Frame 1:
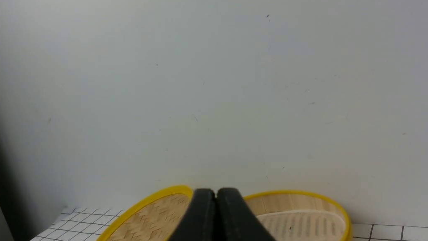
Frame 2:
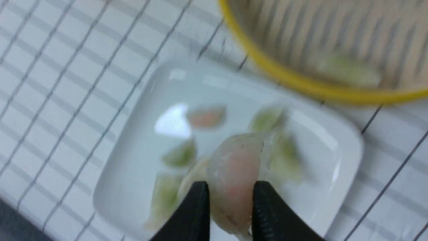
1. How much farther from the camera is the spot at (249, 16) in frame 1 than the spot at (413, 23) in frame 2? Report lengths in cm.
36.9cm.
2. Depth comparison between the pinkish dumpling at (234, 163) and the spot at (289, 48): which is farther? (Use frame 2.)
The spot at (289, 48).
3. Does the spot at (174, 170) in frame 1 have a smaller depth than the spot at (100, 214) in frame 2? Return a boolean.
False
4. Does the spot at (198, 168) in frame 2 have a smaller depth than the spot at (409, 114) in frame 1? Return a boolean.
True
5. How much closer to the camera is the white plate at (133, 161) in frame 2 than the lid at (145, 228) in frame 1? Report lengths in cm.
47.7cm.
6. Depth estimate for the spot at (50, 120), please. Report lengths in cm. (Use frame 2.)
~40.1cm.
